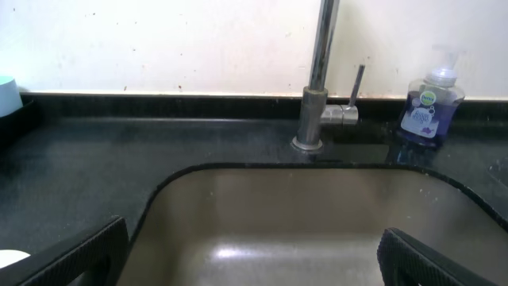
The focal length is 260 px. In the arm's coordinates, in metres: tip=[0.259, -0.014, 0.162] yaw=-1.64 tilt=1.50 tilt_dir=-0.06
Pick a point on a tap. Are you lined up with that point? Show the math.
Tap: pixel (321, 72)
Where the gripper would land if lowered vertically: below the image
Offset right in the image ≈ 0.092 m
Offset up in the image ≈ 0.309 m
Image right, in the arm's axes = (cos(yaw), sin(yaw)) = (cos(-1.64), sin(-1.64)) = (-0.069, -0.998)
Image up, in the arm's axes = (-sin(yaw), cos(yaw)) = (0.998, -0.069)
Move = offset right × image right + offset up × image up = 0.092 × (-0.069, -0.998) + 0.309 × (0.998, -0.069) = (0.302, -0.113) m
Goal = tip + move = (0.259, -0.014) + (0.302, -0.113) = (0.561, -0.127) m
Distance to move = √(0.302² + (-0.113)²) = 0.322 m
Lined up (within 0.02 m)? 0.322 ≥ 0.02, so no
